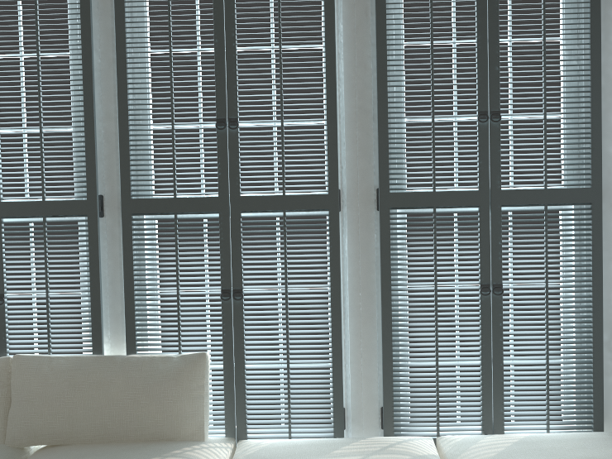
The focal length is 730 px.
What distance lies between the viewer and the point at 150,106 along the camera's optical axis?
297cm

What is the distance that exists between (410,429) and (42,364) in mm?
1469

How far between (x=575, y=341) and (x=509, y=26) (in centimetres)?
127

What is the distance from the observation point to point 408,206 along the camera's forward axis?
2865 millimetres

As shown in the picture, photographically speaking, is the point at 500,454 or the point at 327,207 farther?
the point at 327,207

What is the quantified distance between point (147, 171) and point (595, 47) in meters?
1.82

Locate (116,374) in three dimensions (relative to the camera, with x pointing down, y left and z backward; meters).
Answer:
(0.56, 0.73, -2.82)

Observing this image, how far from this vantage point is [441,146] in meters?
2.86

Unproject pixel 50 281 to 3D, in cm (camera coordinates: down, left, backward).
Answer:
(21, 102, -293)

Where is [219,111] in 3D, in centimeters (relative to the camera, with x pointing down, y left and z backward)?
(-46, 34, -289)

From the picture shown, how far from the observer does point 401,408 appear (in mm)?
2899

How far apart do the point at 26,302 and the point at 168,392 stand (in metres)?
0.69

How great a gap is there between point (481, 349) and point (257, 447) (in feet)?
3.10

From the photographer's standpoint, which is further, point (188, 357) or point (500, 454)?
point (188, 357)

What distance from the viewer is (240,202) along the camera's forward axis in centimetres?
289

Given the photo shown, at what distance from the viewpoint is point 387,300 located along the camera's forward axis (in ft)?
9.44

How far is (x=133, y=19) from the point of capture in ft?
9.73

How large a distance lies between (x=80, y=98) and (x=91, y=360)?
1050 millimetres

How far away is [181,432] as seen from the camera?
2.77m

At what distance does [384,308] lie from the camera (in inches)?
113

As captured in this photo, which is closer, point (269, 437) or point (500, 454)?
point (500, 454)
